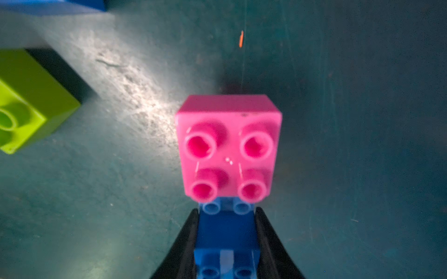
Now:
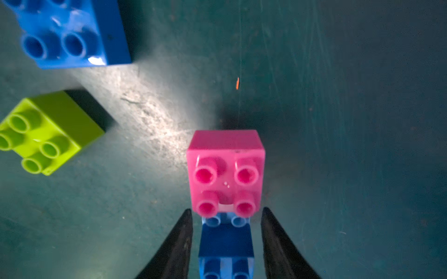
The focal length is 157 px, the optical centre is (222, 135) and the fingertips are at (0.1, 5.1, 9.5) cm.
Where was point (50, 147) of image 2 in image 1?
[4, 116]
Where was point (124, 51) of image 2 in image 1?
out of view
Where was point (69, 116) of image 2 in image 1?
[29, 79]
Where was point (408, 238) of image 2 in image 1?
[425, 226]
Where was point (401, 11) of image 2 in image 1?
out of view
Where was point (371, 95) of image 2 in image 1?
[407, 55]
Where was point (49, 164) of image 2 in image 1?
[10, 140]
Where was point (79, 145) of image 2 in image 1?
[44, 116]
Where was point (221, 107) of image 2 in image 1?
[220, 71]
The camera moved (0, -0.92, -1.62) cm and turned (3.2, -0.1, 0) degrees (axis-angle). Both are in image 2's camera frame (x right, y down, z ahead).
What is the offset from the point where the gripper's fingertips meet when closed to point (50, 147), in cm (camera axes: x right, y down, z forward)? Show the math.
In image 1: (4, 116)
Lens distortion: small
Without the rotation = (4, 116) rotated by (-3.2, 0.1, 0) degrees = (6, 125)
Shift in x = 6 - 50 = -44 px
Pixels from centre = 6 - 222 = -216 px
Depth = (focal length * move right - pixels from centre * move ahead) / shift = (157 * 0 - (-216) * (-1.62)) / (-44) = (0 - 349.92) / (-44) = -349.92 / (-44) = 8.0 cm
Right of the camera = (x - centre x) * depth / focal length = (50 - 222) * 8.0 / 157 = -8.8 cm
Down from the camera = (y - centre y) * depth / focal length = (147 - 135) * 8.0 / 157 = 0.6 cm
From the fingertips = (right, down, depth) - fingertips = (-8.8, 0.6, 8.0) - (0.1, 5.1, 9.5) = (-8.9, -4.5, -1.5) cm
Between the fingers? no
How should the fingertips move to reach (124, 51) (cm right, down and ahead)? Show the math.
In image 1: out of view, so can't triangulate
Depth ~ 7.8 cm
Right of the camera ~ -4.9 cm
Down from the camera ~ -3.9 cm
From the fingertips = (right, down, depth) - fingertips = (-4.9, -3.9, 7.8) - (0.1, 5.1, 9.5) = (-5.0, -9.0, -1.7) cm
Between the fingers? no
